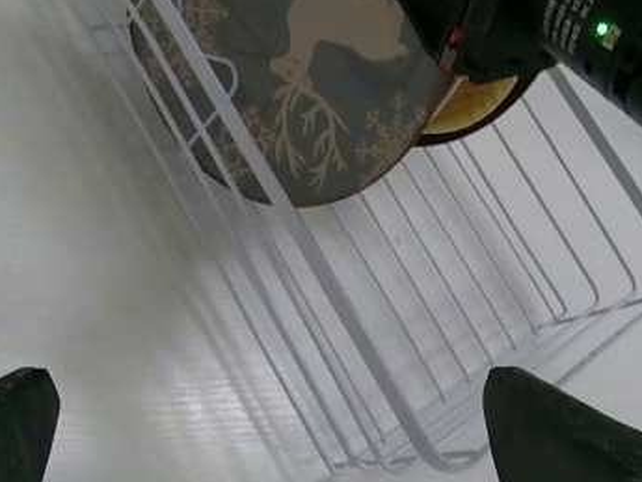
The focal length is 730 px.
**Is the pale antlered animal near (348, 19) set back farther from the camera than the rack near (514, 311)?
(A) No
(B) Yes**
(A)

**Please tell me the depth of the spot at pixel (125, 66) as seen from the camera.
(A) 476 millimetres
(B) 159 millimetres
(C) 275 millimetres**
(A)

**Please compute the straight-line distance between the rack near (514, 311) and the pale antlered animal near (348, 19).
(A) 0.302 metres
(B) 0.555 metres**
(A)

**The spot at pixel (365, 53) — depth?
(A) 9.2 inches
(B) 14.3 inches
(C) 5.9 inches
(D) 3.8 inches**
(B)

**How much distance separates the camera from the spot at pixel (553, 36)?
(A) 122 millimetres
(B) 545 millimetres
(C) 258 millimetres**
(C)

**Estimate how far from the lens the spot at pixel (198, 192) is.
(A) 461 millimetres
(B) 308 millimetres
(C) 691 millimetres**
(A)

